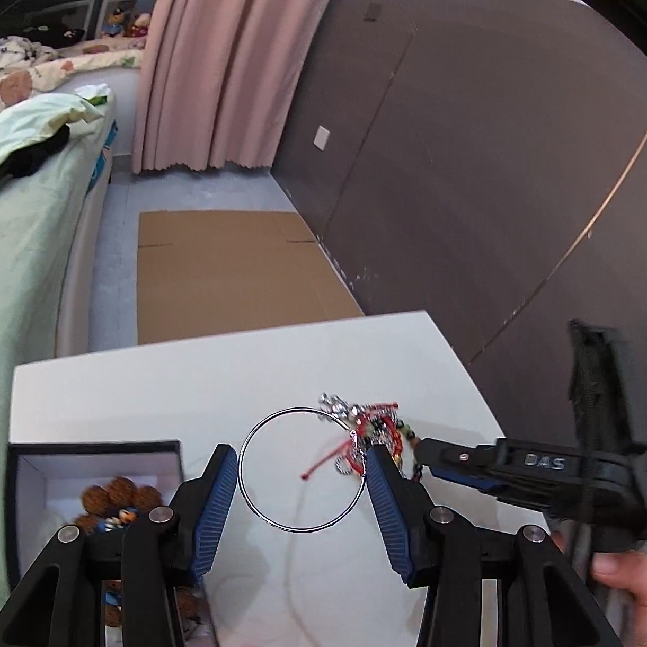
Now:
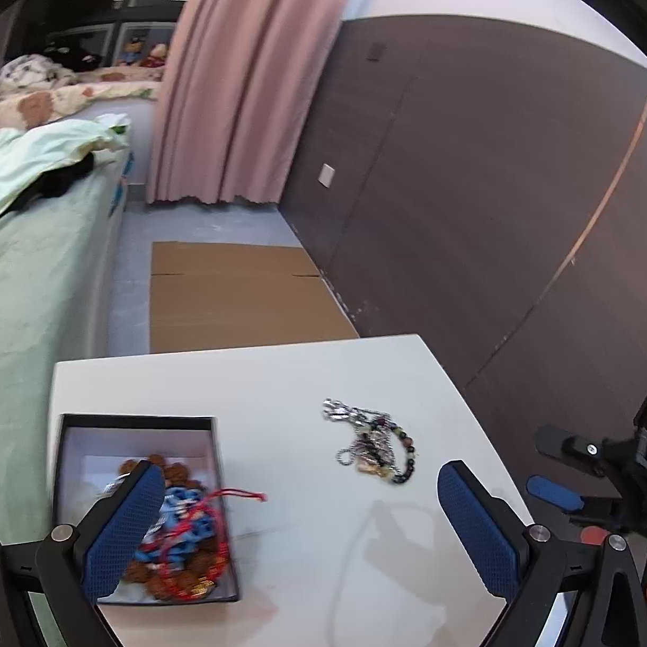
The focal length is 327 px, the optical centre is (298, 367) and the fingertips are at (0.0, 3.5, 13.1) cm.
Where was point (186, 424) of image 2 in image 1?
[149, 448]
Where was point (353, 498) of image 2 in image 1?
[352, 512]
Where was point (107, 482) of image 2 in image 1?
[73, 511]
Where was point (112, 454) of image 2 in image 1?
[77, 477]
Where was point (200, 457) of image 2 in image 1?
[173, 478]
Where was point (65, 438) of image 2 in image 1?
[16, 469]
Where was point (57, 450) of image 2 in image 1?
[5, 488]
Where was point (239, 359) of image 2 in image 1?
[226, 351]
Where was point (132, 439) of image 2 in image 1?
[93, 464]
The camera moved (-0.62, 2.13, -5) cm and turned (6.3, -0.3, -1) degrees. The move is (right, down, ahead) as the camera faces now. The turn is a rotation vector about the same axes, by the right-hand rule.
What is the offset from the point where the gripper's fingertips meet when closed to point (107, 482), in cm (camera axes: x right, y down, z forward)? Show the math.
Match in image 1: (73, 511)
Lens distortion: too large to triangulate
Depth ≈ 20.0 cm
Right of the camera ≈ -14.1 cm
Down from the camera ≈ 8.5 cm
Offset = (right, down, depth) - fingertips = (-14.1, 8.5, 20.0) - (0.0, 3.5, 13.1) = (-14.1, 5.0, 6.9) cm
Between the fingers? no
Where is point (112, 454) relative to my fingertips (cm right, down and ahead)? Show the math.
Match in image 1: (77, 477)
Lens distortion: too large to triangulate
Depth ≈ 20.9 cm
Right of the camera ≈ -13.9 cm
Down from the camera ≈ 6.5 cm
Offset = (right, down, depth) - fingertips = (-13.9, 6.5, 20.9) - (0.0, 3.5, 13.1) = (-13.9, 3.0, 7.8) cm
Between the fingers? no
